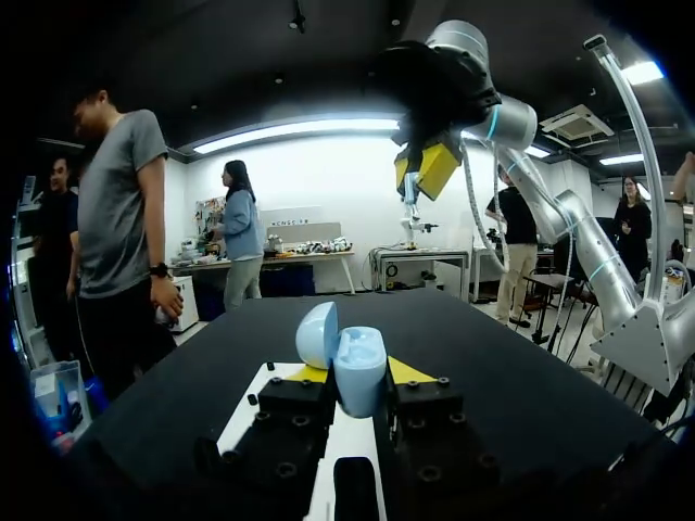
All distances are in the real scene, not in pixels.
[request] Calculate the distance from the spot at (x=198, y=241) to the spot at (x=425, y=237). Answer in a sentence.
[reply] Measured in 3D, the distance from the spot at (x=198, y=241) to the spot at (x=425, y=237) is 3.32 metres.
[request] Estimate how far from the lens the spot at (x=250, y=142) is. Answer in a sentence.
[reply] The range from the camera to the spot at (x=250, y=142) is 2.77 metres.
[request] Please determine how far apart the spot at (x=250, y=142) and the spot at (x=371, y=436) are. Answer in a sentence.
[reply] The spot at (x=371, y=436) lies at a distance from the spot at (x=250, y=142) of about 3.79 metres.
[request] Given the spot at (x=425, y=237) and the spot at (x=371, y=436), return the one closer to the camera. Answer in a sentence.
[reply] Of the spot at (x=425, y=237) and the spot at (x=371, y=436), the shallower in depth is the spot at (x=371, y=436).
[request] Ranking the spot at (x=492, y=100) and the spot at (x=452, y=366) by distance from the camera, which comes out farther? Answer in a sentence.
[reply] Seen from the camera, of the spot at (x=492, y=100) and the spot at (x=452, y=366) the further one is the spot at (x=452, y=366).
[request] Guess how far the spot at (x=469, y=220) is from the lens. Answer in a sentence.
[reply] The camera depth at the spot at (x=469, y=220) is 2.80 metres.
